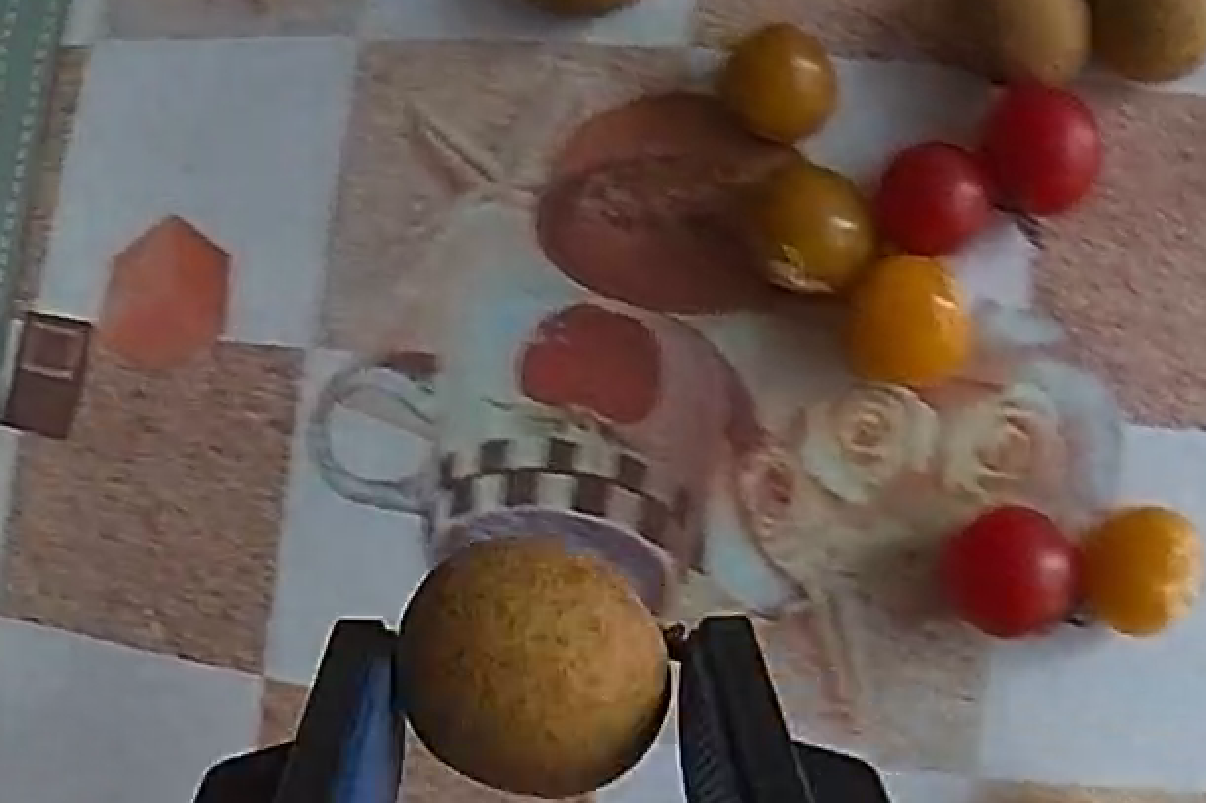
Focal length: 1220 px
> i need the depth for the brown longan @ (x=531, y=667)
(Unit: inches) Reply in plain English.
Judging by eye, the brown longan @ (x=531, y=667) is 4.1 in from the camera.
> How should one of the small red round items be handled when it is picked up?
Gently, with light pressure.
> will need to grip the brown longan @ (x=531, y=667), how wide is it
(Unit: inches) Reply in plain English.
A gripper closing on the brown longan @ (x=531, y=667) needs an opening of about 1.0 in.
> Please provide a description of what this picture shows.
A gripper's two dark jaws are positioned around a round brown fruit above a patterned, checkered surface on which other small round items in red, yellow and brown are scattered.
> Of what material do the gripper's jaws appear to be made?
They appear to be made of dark plastic or rubber.
